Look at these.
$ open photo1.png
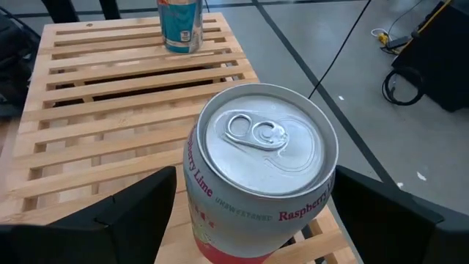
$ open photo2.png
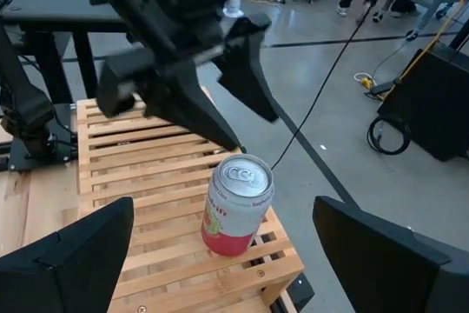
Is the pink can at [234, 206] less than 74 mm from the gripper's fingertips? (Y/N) N
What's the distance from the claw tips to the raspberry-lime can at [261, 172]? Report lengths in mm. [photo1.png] 33 mm
